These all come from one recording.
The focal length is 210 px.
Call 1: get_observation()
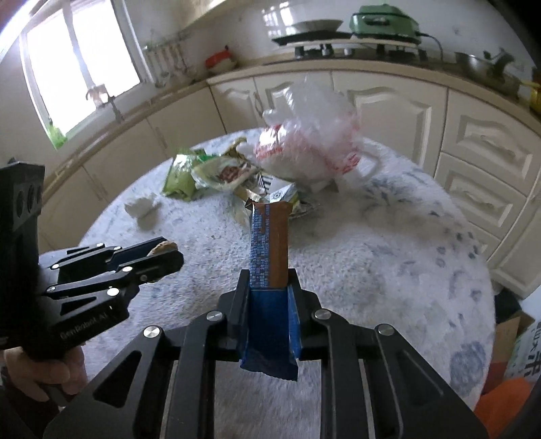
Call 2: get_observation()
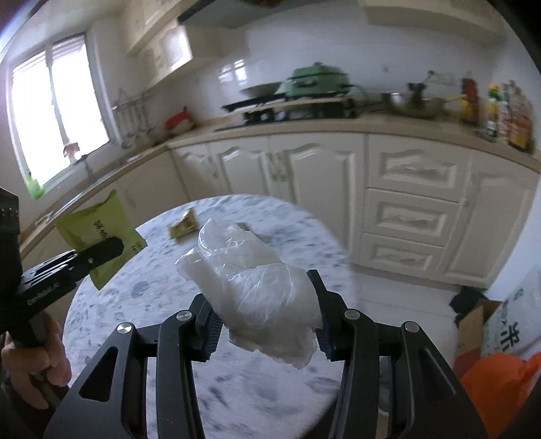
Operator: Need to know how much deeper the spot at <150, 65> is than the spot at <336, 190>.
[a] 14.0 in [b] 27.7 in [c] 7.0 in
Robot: [a]
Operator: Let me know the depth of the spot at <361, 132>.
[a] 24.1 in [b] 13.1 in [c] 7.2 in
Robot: [a]
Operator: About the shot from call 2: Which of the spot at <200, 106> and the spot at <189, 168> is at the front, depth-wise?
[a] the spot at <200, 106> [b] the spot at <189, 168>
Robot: [b]
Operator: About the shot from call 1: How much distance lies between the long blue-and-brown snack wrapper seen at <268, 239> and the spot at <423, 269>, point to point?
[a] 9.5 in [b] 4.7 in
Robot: [b]
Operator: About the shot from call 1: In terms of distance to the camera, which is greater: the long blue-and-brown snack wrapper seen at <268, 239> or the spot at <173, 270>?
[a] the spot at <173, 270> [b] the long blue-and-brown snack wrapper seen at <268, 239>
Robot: [a]
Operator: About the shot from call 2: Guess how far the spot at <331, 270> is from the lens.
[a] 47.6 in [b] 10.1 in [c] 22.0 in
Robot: [b]
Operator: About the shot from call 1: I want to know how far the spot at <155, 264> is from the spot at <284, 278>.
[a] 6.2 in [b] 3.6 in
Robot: [b]
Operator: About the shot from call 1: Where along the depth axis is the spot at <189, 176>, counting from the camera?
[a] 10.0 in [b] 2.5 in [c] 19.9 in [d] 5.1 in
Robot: [a]
